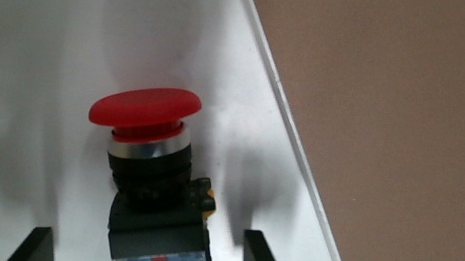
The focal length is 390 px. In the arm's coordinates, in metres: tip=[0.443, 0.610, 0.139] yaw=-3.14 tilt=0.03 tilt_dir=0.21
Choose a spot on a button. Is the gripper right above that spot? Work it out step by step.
Button: at (150, 182)
Going straight down, the gripper lands at: (152, 244)
Gap right in the picture ≈ 0.002 m
Gap up in the picture ≈ 0.036 m
Picture right, in the arm's axes = (cos(yaw), sin(yaw)) = (cos(-3.14), sin(-3.14)) = (-1.000, -0.002)
Picture up, in the arm's axes = (-sin(yaw), cos(yaw)) = (0.002, -1.000)
Move = gap right × picture right + gap up × picture up = 0.002 × (-1.000, -0.002) + 0.036 × (0.002, -1.000) = (-0.002, -0.036) m
Target = tip + move = (0.443, 0.610) + (-0.002, -0.036) = (0.441, 0.574) m
Length of the move = √((-0.002)² + (-0.036)²) = 0.036 m
Lined up (within 0.02 m)? 0.036 ≥ 0.02, so no
